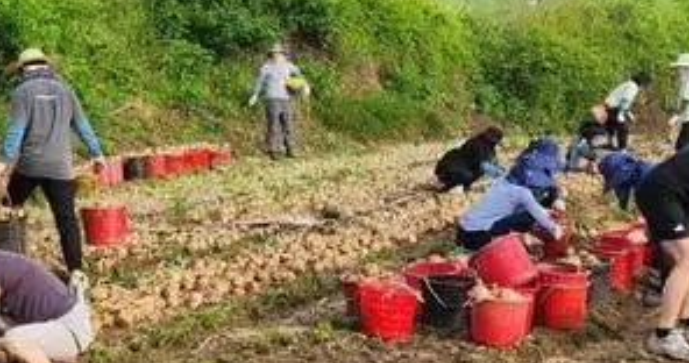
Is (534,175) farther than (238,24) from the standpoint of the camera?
No

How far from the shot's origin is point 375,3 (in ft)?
87.7

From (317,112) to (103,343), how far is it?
16.0 m

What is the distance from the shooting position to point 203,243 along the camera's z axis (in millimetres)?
12028

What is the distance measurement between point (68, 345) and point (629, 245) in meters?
5.23

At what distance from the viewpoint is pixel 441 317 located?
911 centimetres

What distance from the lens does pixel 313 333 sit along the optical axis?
28.9 ft

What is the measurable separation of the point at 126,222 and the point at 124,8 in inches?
374

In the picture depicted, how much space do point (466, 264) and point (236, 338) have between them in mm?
1867

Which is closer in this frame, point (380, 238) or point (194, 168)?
point (380, 238)

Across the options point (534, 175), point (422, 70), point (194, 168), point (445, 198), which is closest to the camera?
point (534, 175)

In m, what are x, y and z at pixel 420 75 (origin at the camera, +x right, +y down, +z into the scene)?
(1.48, -2.07, 26.92)

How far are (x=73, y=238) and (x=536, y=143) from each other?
381 centimetres

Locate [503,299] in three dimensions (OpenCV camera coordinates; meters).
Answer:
(1.01, 0.75, 8.82)

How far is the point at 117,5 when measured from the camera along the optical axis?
21.4 meters

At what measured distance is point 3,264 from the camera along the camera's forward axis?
6962mm

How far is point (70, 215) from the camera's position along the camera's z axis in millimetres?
9344

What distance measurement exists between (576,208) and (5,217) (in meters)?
7.01

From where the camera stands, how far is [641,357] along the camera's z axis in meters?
8.88

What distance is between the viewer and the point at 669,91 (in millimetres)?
30496

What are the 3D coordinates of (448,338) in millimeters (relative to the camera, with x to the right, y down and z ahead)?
(669, 1017, 8986)

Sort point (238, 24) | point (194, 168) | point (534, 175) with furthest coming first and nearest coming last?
1. point (238, 24)
2. point (194, 168)
3. point (534, 175)

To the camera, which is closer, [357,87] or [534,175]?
[534,175]
